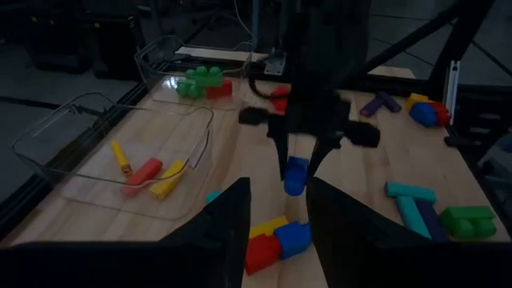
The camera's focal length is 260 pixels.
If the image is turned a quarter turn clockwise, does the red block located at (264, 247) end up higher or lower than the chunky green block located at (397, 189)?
higher
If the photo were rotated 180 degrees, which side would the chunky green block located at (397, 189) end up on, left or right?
left
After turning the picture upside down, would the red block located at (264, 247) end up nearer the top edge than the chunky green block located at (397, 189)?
yes
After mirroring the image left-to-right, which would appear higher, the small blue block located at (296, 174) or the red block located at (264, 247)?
the small blue block
